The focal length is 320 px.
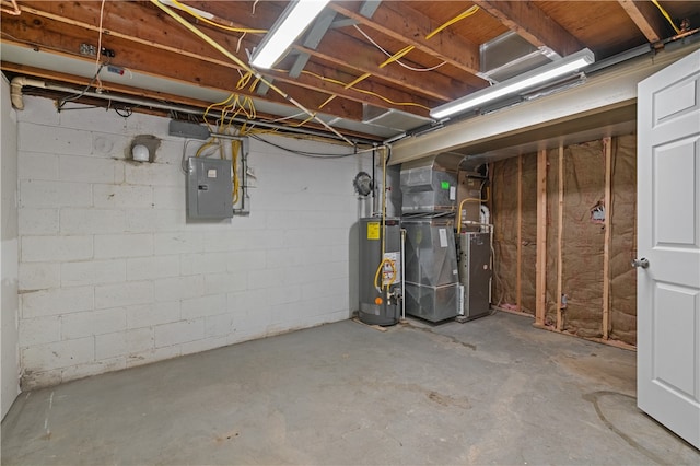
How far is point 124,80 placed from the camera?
257 centimetres

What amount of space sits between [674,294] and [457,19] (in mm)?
2076

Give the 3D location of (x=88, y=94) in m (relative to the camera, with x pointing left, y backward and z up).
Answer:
(2.12, -2.59, 1.12)

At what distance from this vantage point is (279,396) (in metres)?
2.38

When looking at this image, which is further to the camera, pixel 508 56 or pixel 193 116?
pixel 193 116

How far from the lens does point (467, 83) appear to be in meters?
2.92

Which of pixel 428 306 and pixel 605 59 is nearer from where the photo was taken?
pixel 605 59

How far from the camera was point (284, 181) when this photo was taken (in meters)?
3.77

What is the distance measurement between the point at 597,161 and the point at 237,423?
14.2 feet

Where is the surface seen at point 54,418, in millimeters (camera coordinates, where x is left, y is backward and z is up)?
(1970, -2129, -1235)

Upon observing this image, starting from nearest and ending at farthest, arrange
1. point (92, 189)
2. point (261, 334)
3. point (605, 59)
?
point (605, 59), point (92, 189), point (261, 334)

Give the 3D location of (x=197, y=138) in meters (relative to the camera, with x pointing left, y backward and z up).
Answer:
(1.51, -3.17, 0.94)

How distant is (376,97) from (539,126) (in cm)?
143

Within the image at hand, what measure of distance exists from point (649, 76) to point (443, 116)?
4.89ft

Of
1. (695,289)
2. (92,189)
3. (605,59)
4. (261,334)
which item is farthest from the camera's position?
(261,334)

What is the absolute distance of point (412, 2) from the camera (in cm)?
187

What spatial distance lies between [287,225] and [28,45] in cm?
245

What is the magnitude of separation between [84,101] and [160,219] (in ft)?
3.70

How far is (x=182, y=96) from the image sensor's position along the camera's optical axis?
9.50ft

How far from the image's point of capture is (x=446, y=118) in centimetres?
342

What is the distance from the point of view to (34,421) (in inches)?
82.4

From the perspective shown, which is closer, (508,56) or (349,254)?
(508,56)

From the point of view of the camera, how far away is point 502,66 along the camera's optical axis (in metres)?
2.33
